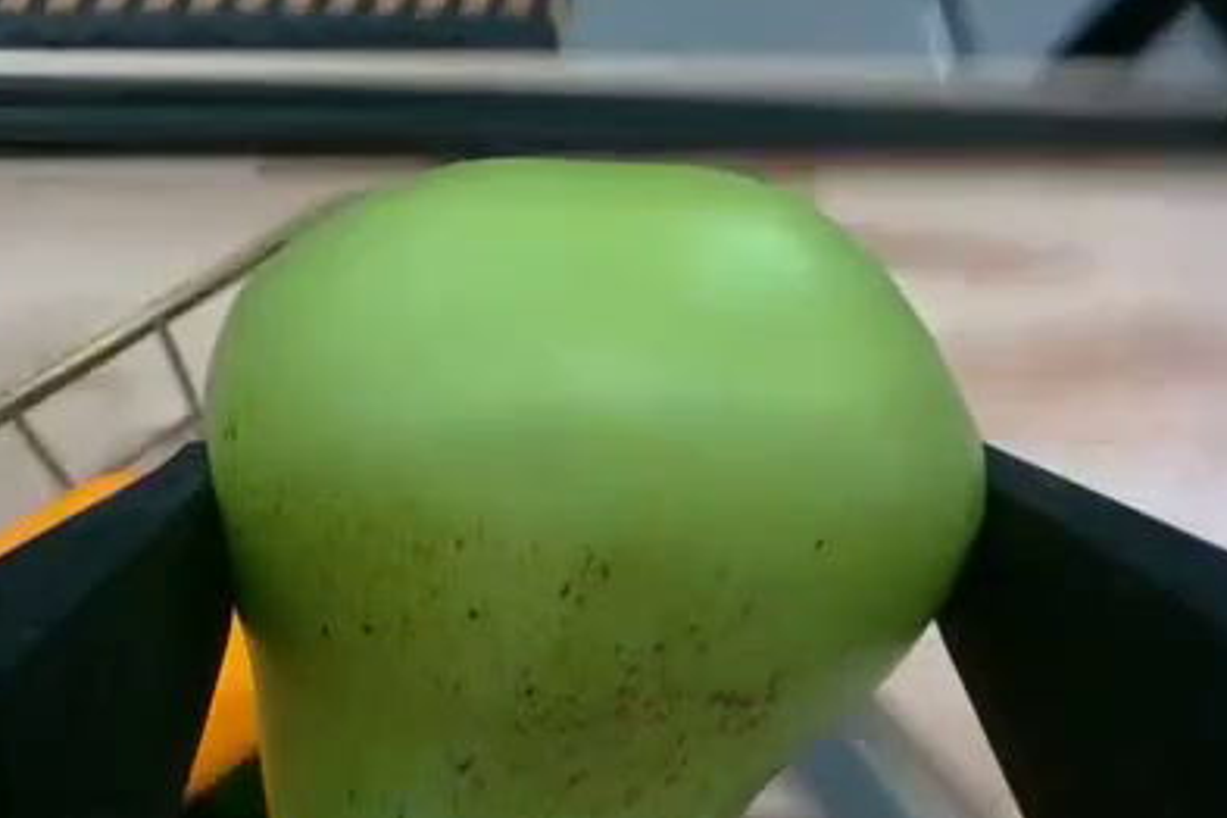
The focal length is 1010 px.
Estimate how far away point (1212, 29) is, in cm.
40.9
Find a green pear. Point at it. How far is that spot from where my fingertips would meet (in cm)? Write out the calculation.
Where the fingertips would meet: at (568, 489), depth ≈ 11.0 cm
Green pear: at (594, 438), depth ≈ 7.5 cm
Forward = object depth − fingertip depth = 7.5 − 11.0 = -3.5 cm
Right of the fingertips ≈ -0.1 cm
Down from the fingertips ≈ -1.0 cm
Straight-line distance = √(forward² + right² + down²) = √((-3.5)² + (-0.1)² + (-1.0)²) = 3.6 cm
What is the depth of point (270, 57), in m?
0.35
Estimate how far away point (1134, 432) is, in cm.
34.3
